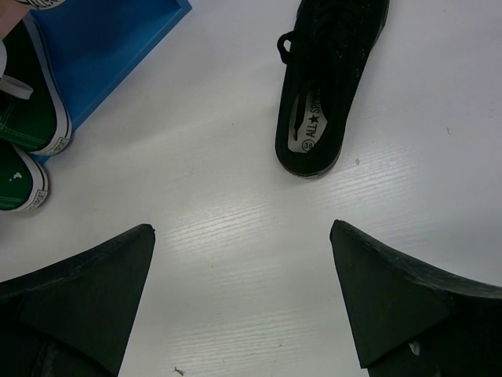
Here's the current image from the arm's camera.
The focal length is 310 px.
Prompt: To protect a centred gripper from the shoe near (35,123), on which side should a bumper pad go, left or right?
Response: left

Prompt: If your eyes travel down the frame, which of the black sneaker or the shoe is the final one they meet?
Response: the shoe

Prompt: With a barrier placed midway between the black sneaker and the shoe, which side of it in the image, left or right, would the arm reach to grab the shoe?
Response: left

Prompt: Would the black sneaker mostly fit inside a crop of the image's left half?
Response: no

